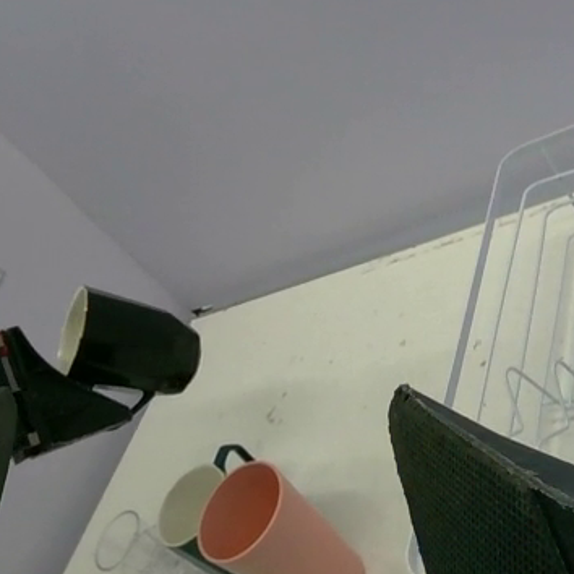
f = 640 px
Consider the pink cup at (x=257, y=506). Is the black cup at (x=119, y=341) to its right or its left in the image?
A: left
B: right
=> A
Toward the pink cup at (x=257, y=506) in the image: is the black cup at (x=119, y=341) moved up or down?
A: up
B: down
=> B
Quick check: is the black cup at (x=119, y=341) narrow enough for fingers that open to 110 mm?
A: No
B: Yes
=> B
